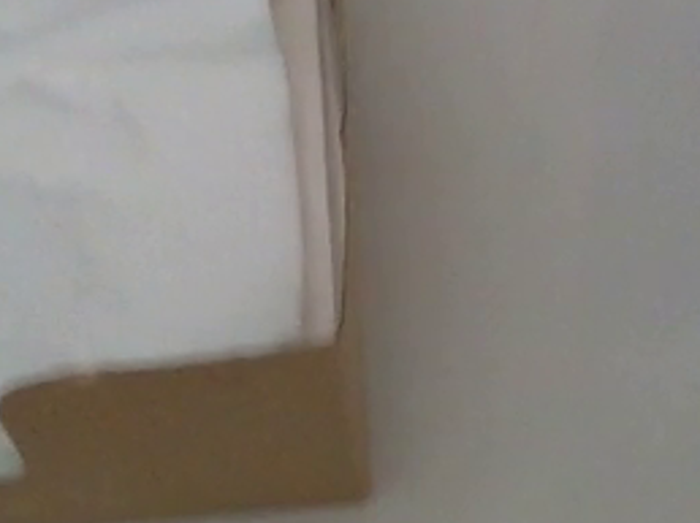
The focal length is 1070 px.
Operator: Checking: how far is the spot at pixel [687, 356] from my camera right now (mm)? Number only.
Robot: 238
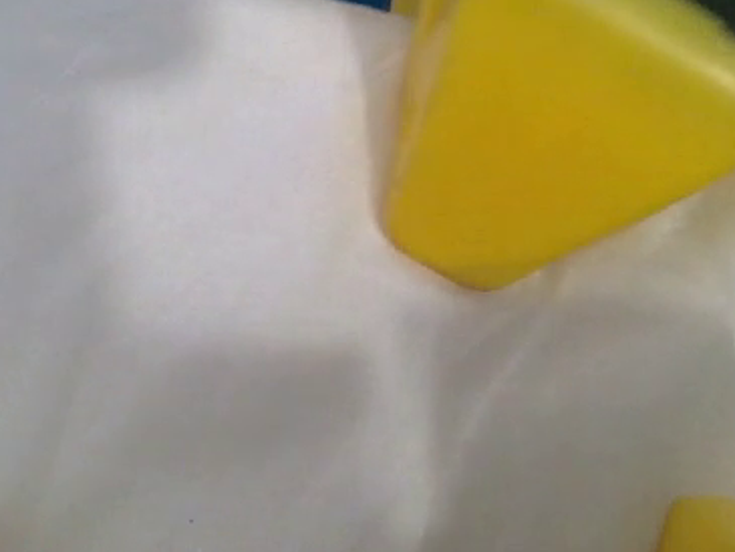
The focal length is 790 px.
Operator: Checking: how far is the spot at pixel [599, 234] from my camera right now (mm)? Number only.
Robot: 83
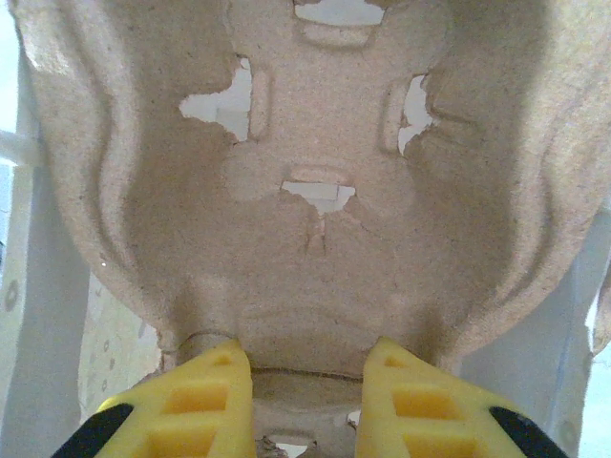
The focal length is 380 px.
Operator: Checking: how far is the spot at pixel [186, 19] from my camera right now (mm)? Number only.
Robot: 77
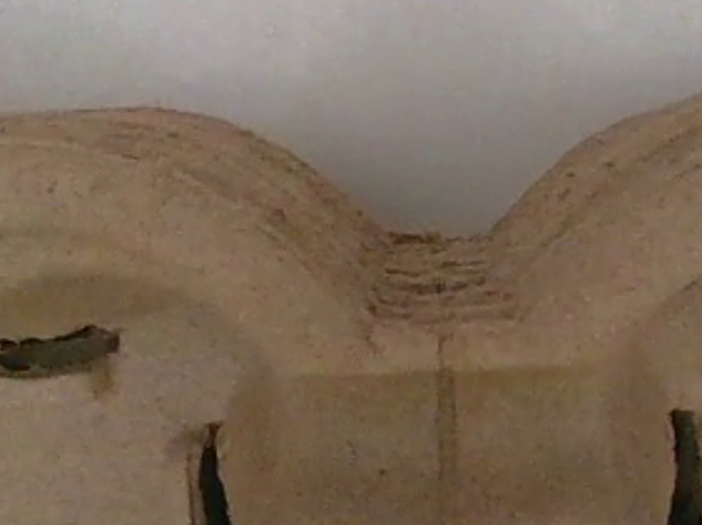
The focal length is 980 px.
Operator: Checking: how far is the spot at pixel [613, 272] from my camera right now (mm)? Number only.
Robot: 82
